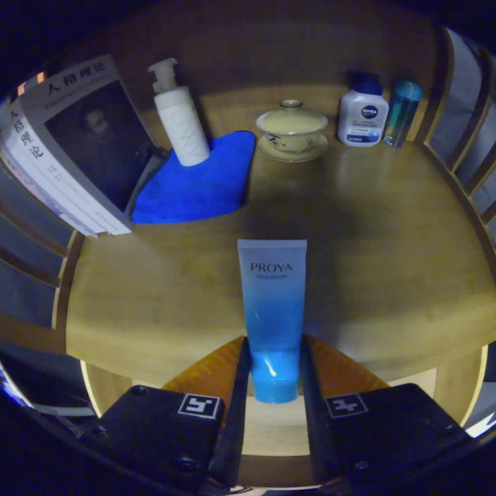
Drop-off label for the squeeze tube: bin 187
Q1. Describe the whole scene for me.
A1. A gripper holds a tube at the near edge of a wooden surface. Behind it are books, a pump bottle on a cloth, a lidded bowl, a small white bottle with a dark cap and a blue-green cylinder.

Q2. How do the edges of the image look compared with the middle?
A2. Darker and curved by the lens

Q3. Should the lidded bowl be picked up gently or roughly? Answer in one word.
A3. Gently

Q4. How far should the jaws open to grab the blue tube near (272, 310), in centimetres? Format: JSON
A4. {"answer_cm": 3.3}

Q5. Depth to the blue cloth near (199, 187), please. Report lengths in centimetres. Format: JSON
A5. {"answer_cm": 22.3}

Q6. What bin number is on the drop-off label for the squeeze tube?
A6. Bin 187

